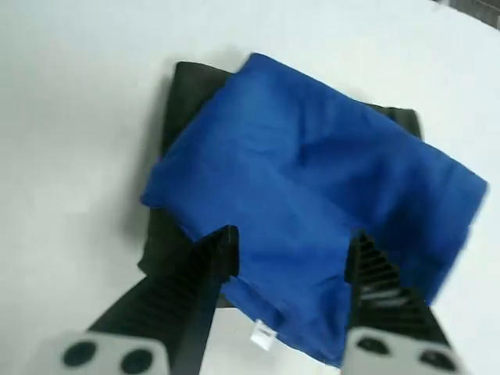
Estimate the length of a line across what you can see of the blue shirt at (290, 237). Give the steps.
Actual size ~ 14.3 cm
Opposite edges: (243, 311), (374, 110)
Apparent size = sqrt((374 - 243)**2 + (311 - 110)**2) = 240 px
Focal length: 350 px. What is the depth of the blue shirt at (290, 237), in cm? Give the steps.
Depth = focal length * actual size / apparent size = 350 * 14.3 / 240 = 20.9 cm
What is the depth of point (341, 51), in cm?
27.2
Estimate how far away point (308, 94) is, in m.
0.22
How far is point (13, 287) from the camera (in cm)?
20.9
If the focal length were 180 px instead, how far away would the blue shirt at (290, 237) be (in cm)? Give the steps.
Depth = focal length * actual size / apparent size = 180 * 14.3 / 240 = 10.7 cm
